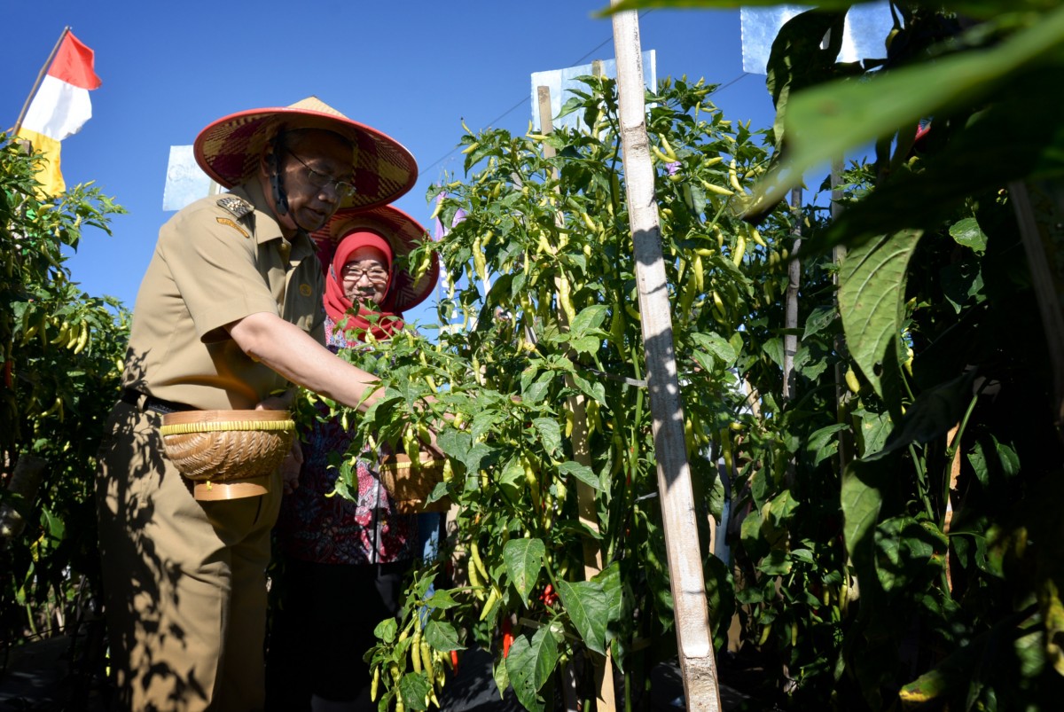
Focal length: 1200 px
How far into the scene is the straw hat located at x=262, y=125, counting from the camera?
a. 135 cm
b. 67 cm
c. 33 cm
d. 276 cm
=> d
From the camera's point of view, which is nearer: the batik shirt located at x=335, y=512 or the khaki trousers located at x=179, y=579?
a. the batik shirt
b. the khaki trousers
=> b
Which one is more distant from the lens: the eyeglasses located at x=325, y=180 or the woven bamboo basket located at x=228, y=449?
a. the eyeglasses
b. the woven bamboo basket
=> a
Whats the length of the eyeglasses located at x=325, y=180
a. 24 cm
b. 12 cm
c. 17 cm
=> c
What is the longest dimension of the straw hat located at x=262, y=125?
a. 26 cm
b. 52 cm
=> b
